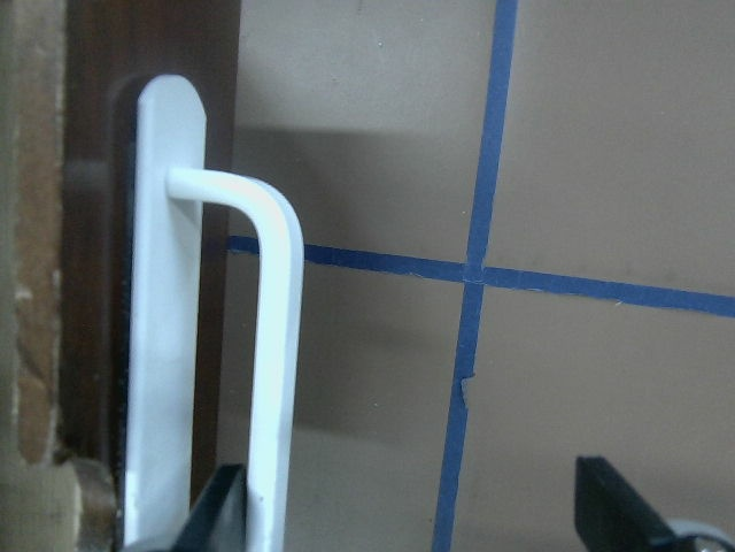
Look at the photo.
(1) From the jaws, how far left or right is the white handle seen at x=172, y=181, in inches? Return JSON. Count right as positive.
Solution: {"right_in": -2.4}
